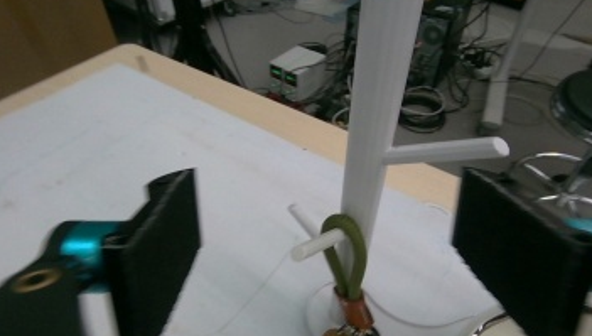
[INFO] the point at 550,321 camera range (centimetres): 6.8
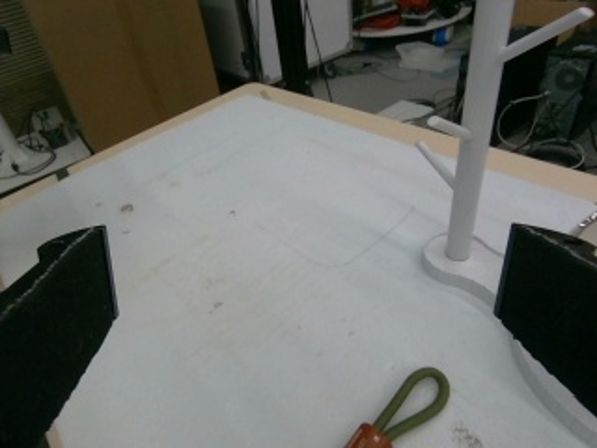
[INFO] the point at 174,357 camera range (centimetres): 34.1
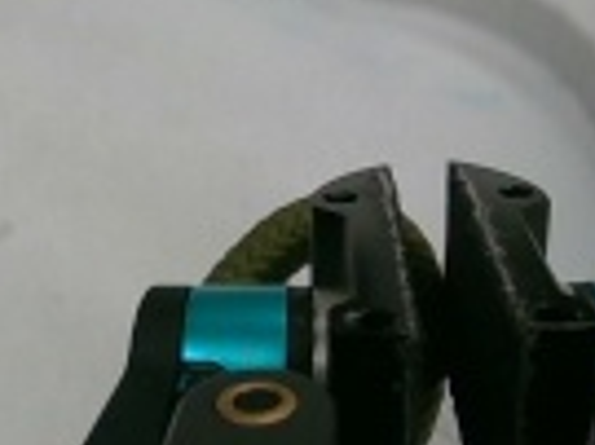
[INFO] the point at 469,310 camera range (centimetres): 9.0
